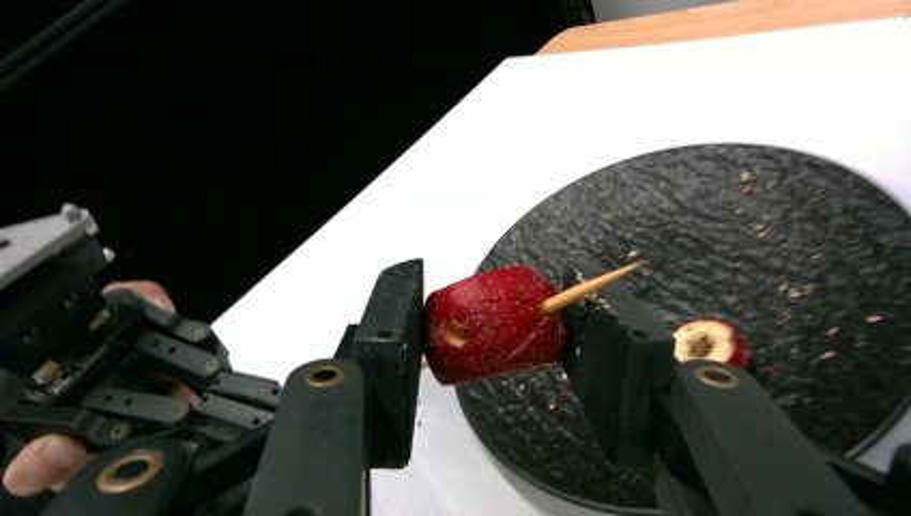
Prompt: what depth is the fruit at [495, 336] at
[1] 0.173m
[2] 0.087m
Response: [2]

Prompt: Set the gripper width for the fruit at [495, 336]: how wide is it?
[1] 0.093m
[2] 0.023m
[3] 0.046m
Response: [2]

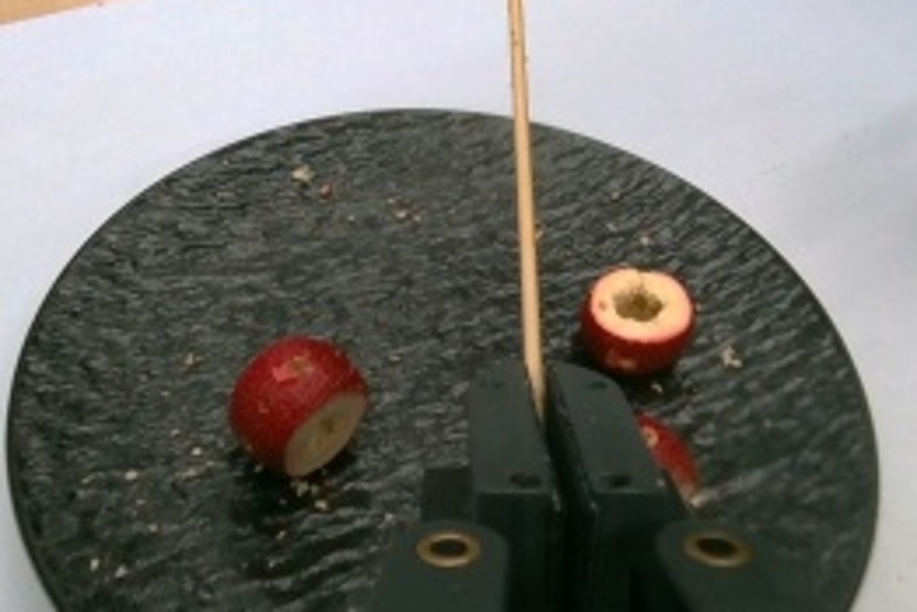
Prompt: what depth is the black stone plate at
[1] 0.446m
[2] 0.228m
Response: [2]

